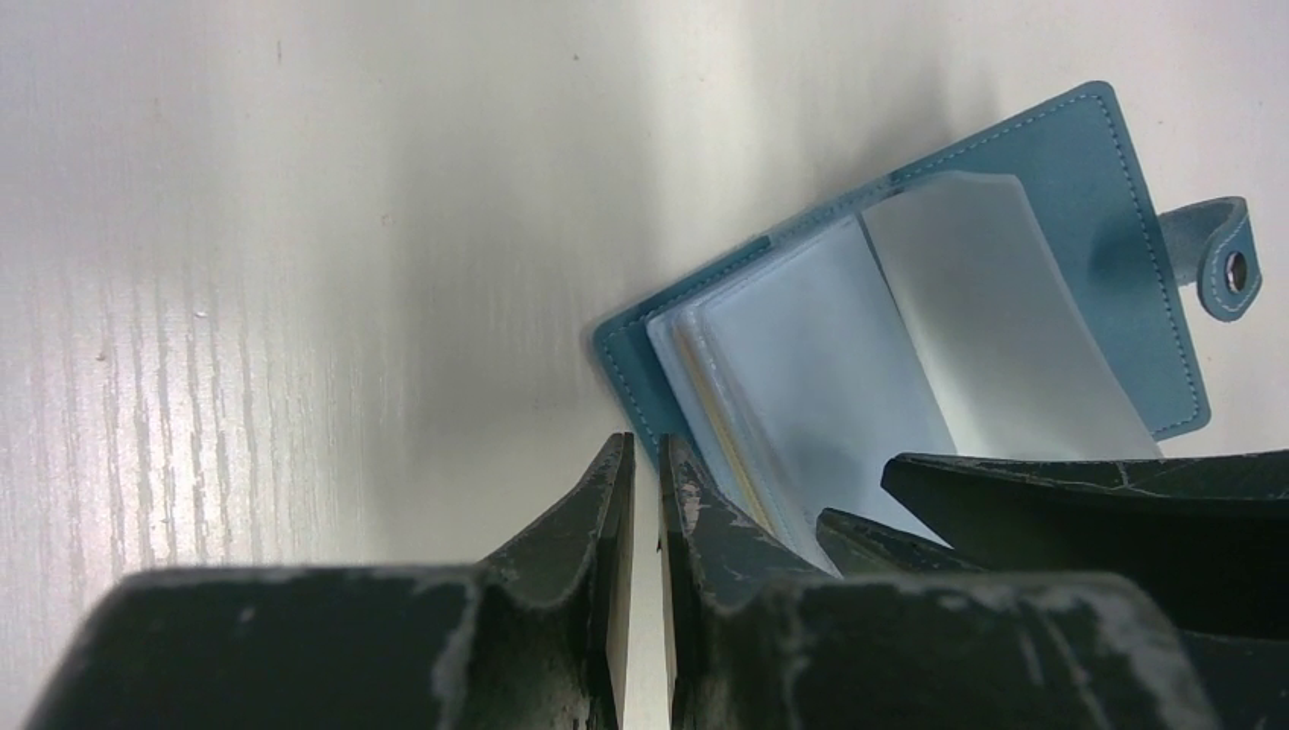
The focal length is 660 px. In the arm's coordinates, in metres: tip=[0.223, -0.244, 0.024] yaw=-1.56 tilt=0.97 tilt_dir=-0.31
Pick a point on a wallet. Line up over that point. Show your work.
Wallet: pixel (946, 318)
Going straight down, the gripper lands at: (616, 442)
Gap right in the picture ≈ 0.081 m
Gap up in the picture ≈ 0.031 m
Picture right, in the arm's axes = (cos(yaw), sin(yaw)) = (cos(-1.56), sin(-1.56)) = (0.011, -1.000)
Picture up, in the arm's axes = (-sin(yaw), cos(yaw)) = (1.000, 0.011)
Move = gap right * picture right + gap up * picture up = 0.081 * (0.011, -1.000) + 0.031 * (1.000, 0.011) = (0.032, -0.081) m
Goal = tip + move = (0.223, -0.244) + (0.032, -0.081) = (0.255, -0.325) m
Distance to move = sqrt(0.032^2 + (-0.081)^2) = 0.087 m
Lined up before the move (within 0.02 m)? 0.087 >= 0.02, so no
